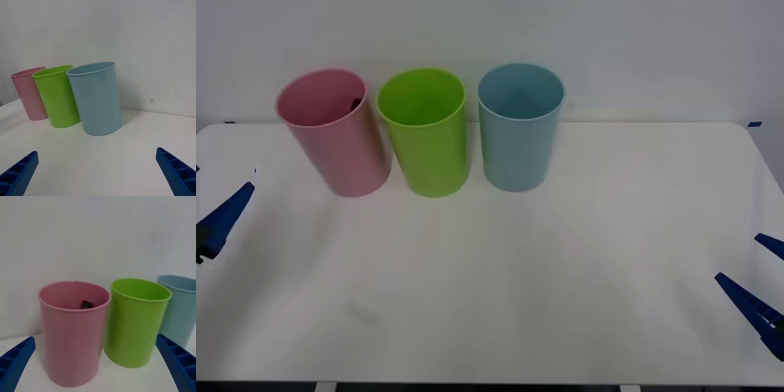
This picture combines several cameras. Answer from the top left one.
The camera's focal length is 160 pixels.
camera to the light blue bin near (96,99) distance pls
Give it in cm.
Roughly 48 centimeters
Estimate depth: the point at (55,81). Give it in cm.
Roughly 56 centimeters
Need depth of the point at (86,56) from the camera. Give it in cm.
Roughly 67 centimeters
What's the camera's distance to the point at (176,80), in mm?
Roughly 502 millimeters
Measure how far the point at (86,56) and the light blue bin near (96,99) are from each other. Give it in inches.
Roughly 10 inches
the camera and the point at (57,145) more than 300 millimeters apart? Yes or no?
Yes
